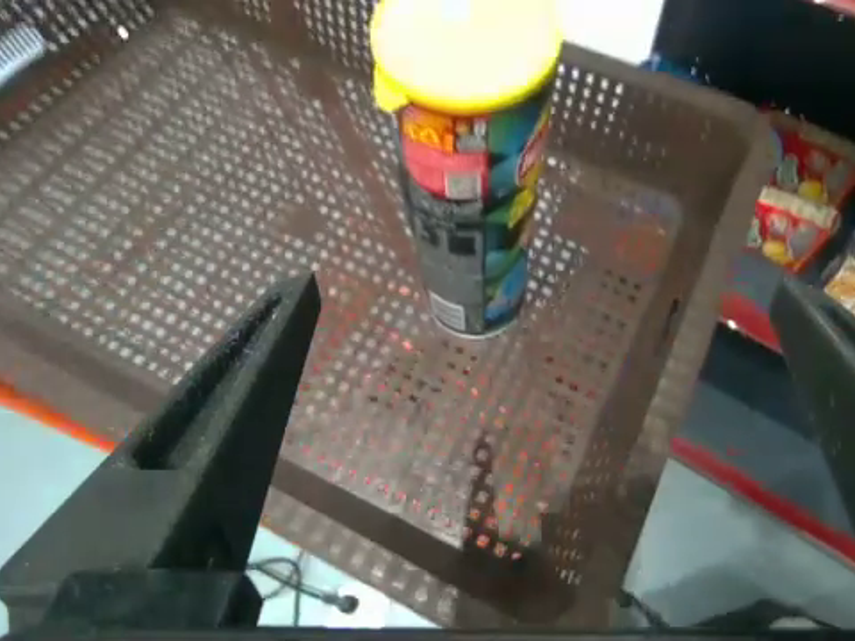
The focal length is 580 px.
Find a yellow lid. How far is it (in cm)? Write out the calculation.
Location: (465, 52)
Edges: (374, 57), (556, 57)
Size in pixels = 556 - 374 = 182 px
Physical size: about 6.8 cm
Distance from the camera = focal length * physical size / size in pixels = 580 * 6.8 / 182 = 21.7 cm
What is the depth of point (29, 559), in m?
0.068
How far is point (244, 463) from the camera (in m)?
0.094
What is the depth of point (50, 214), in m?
0.435
